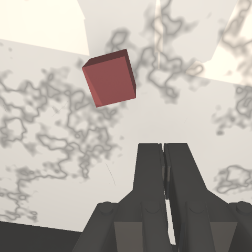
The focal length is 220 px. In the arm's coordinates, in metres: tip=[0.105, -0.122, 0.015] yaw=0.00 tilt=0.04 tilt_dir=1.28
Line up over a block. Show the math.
Block: at (110, 78)
Where the gripper would land: (157, 134)
Error right in the picture ~ -0.024 m
Error up in the picture ~ 0.042 m
Picture right, in the arm's axes = (cos(yaw), sin(yaw)) = (cos(0.00), sin(0.00)) = (1.000, 0.000)
Picture up, in the arm's axes = (-sin(yaw), cos(yaw)) = (0.000, 1.000)
Move = error right * picture right + error up * picture up = -0.024 * (1.000, 0.000) + 0.042 * (0.000, 1.000) = (-0.024, 0.042) m
New position = tip + move = (0.105, -0.122) + (-0.024, 0.042) = (0.081, -0.080) m
Distance to move = sqrt((-0.024)**2 + 0.042**2) = 0.048 m
Lined up before the move (within 0.02 m)? 0.048 >= 0.02, so no
